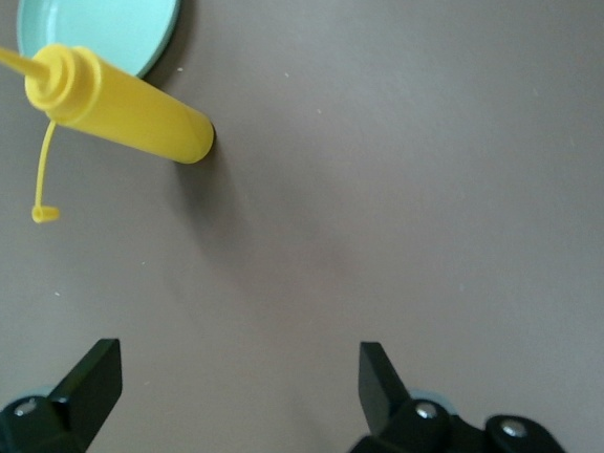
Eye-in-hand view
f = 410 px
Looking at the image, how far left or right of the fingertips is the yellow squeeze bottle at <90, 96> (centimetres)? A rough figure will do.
left 9
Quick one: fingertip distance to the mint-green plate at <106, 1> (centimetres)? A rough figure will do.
39
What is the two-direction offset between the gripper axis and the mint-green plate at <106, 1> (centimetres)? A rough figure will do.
left 15, up 23
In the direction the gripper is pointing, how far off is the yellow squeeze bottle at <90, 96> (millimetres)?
77
